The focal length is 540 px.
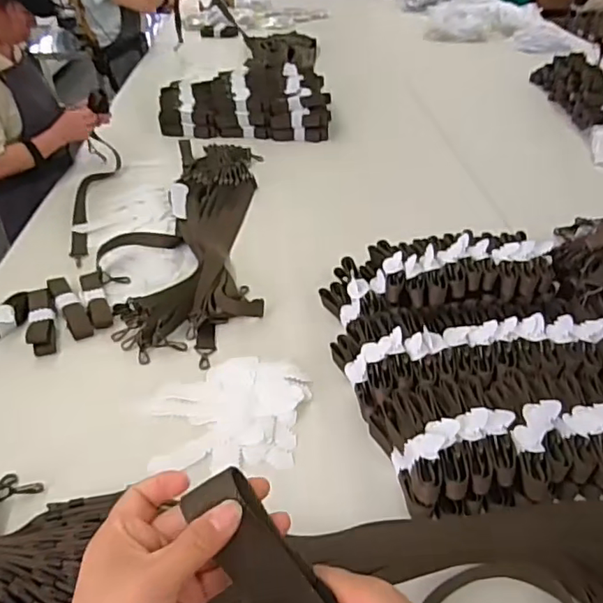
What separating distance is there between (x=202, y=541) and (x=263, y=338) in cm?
80.6

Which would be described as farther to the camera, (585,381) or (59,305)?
(59,305)

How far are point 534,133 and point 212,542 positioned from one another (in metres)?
2.188

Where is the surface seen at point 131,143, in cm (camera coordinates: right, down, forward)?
(-54.7, -50.6, 184.5)

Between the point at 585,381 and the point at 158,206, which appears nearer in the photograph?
the point at 585,381

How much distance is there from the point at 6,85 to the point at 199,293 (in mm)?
899

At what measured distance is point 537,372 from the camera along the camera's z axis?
0.882m

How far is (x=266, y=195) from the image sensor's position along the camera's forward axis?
5.249 feet

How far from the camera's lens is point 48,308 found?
113.5 centimetres

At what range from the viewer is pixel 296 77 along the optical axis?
2186 mm

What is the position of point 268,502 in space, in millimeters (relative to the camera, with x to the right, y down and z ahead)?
(-49, 298, 786)

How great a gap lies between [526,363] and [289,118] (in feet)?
4.577

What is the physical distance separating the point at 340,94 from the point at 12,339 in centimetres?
202.3

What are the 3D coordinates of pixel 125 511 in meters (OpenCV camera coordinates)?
(-0.101, 0.122, 0.309)

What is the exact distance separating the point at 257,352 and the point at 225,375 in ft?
0.268

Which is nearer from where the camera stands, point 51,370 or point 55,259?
point 51,370

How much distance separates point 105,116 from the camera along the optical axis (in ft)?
5.566

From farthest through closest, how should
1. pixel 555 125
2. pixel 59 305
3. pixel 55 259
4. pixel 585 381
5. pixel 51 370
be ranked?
1. pixel 555 125
2. pixel 55 259
3. pixel 59 305
4. pixel 51 370
5. pixel 585 381

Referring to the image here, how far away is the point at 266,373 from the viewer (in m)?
0.987

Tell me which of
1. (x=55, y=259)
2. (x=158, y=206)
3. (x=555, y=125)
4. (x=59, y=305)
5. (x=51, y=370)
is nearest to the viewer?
(x=51, y=370)

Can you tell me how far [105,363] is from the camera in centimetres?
103.5

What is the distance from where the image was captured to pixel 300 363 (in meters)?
1.006

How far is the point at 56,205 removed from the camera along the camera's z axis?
154.2 cm
